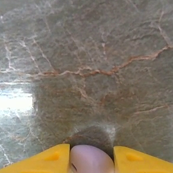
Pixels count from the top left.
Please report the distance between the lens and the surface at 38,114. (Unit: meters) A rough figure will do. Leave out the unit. 0.09
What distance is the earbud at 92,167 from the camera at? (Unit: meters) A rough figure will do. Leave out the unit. 0.09
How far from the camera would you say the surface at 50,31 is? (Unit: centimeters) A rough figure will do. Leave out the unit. 7
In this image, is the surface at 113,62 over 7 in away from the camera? no
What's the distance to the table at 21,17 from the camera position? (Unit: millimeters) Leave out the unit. 70
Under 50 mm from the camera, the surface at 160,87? no
